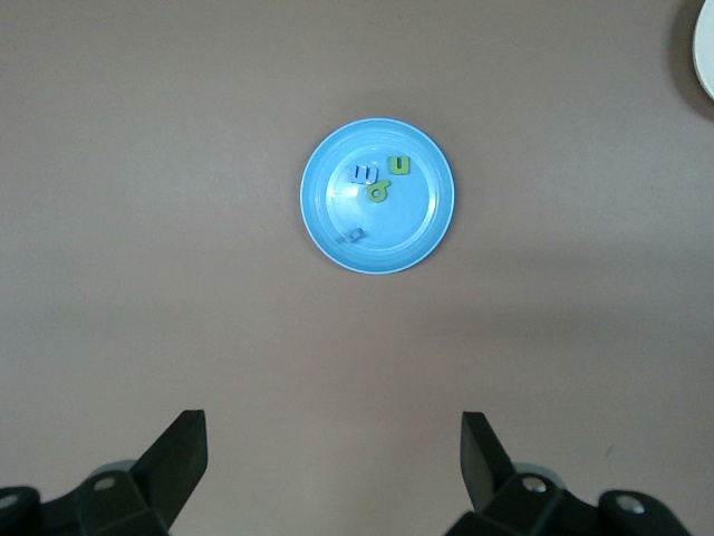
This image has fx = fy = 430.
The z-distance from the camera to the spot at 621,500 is 9.7 centimeters.
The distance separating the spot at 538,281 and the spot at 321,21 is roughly 44.6 centimeters.
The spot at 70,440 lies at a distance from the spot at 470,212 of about 69.3 centimeters.
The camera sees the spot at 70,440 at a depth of 66.7 centimeters.
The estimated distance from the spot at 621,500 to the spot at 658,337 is 59.5 centimeters.
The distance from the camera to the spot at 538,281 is 58.2 centimeters.
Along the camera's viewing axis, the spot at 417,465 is 63.0 centimeters out.
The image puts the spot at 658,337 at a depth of 58.0 centimeters.
